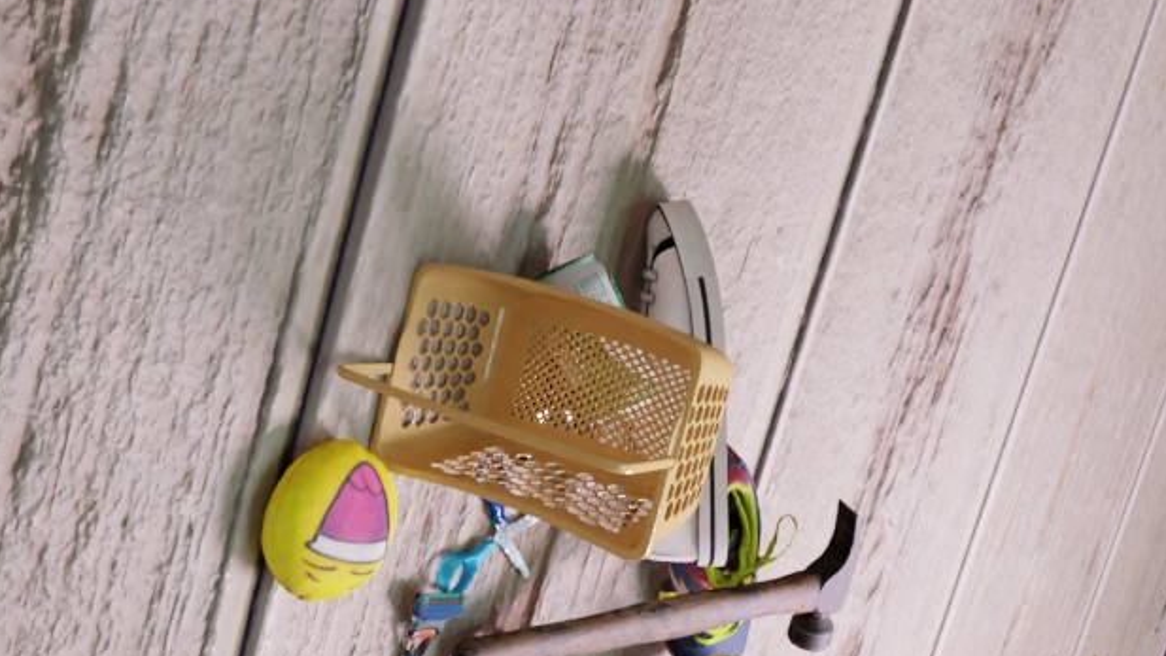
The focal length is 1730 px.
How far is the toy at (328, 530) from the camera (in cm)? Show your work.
Opposite edges: (329, 440), (328, 600)
Real span ≈ 9.0 cm
Span in pixels = √((329 − 328)² + (600 − 440)²) = 160 px
Depth = focal length × real span ÷ span in pixels = 1730 × 9.0 ÷ 160 = 97.3 cm
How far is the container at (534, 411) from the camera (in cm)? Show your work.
Opposite edges: (343, 366), (701, 498)
Real span ≈ 21.2 cm
Span in pixels = √((701 − 343)² + (498 − 366)²) = 382 px
Depth = focal length × real span ÷ span in pixels = 1730 × 21.2 ÷ 382 = 96.0 cm
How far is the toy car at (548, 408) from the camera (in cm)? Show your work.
Opposite edges: (551, 352), (557, 453)
Real span ≈ 6.5 cm
Span in pixels = √((557 − 551)² + (453 − 352)²) = 101 px
Depth = focal length × real span ÷ span in pixels = 1730 × 6.5 ÷ 101 = 111.3 cm
